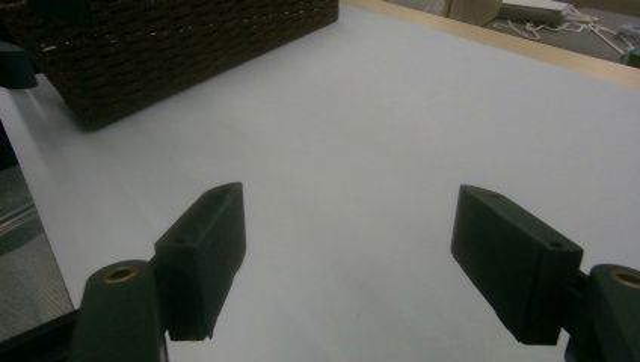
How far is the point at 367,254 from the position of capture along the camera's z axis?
0.22 metres

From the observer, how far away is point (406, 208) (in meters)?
0.24

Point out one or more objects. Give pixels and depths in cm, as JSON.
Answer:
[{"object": "basket", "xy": [190, 49], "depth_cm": 36.8}]

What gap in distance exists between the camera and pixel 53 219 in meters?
0.26

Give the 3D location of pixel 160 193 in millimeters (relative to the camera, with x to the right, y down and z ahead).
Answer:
(-131, 11, 270)

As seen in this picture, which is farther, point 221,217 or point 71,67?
point 71,67

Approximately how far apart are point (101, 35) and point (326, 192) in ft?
0.85

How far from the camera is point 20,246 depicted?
0.28 m

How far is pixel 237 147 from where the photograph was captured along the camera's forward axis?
306 mm

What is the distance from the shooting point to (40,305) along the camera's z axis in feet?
0.81

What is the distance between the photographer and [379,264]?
21.4 centimetres

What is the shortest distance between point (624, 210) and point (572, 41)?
6.391 ft

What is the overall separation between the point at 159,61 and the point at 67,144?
12.4 centimetres

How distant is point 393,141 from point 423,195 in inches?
2.64

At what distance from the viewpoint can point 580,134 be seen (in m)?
0.29

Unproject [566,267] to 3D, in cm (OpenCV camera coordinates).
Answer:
(5.1, 1.8, 6.7)

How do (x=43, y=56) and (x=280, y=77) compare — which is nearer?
(x=43, y=56)

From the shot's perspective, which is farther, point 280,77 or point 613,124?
point 280,77
